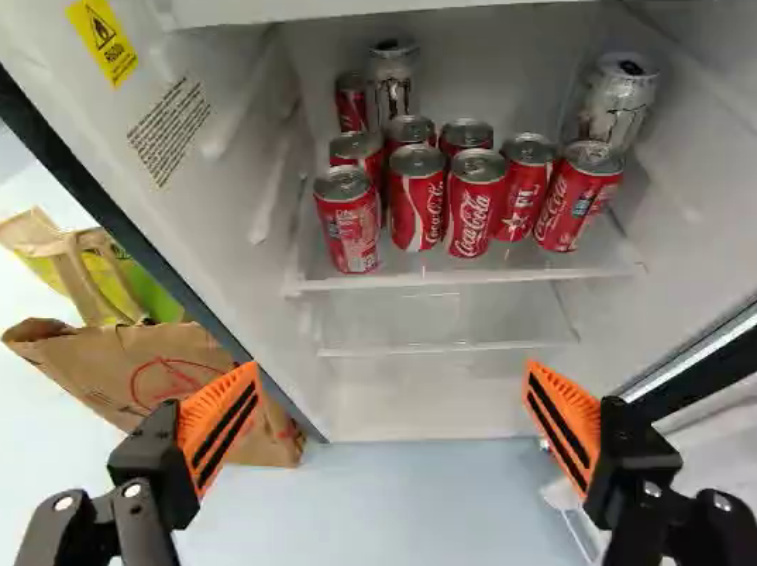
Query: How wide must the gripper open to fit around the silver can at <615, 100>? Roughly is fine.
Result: 6 cm
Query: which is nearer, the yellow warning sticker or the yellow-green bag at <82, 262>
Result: The yellow warning sticker
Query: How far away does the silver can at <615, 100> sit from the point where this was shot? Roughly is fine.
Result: 30 cm
